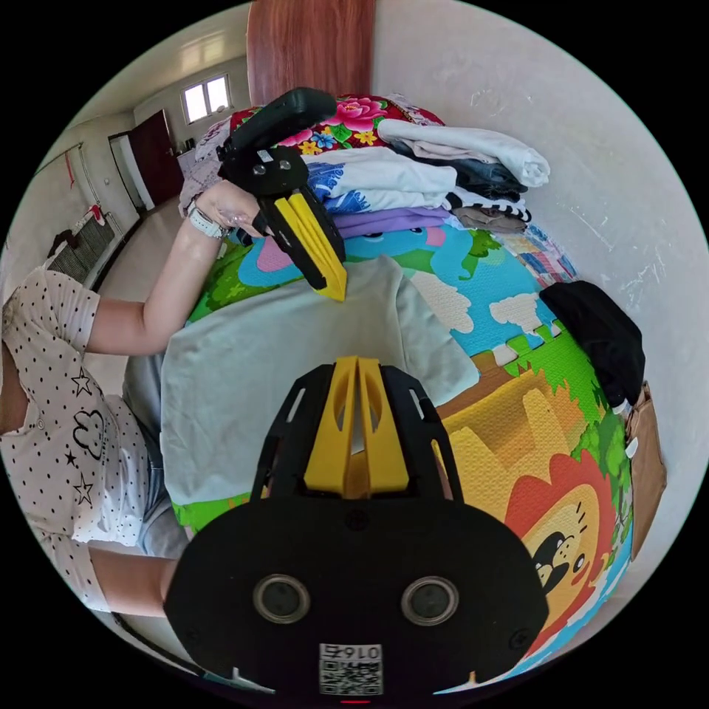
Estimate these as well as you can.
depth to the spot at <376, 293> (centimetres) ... 29.6
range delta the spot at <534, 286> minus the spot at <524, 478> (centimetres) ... 18.8
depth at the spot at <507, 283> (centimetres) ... 38.0
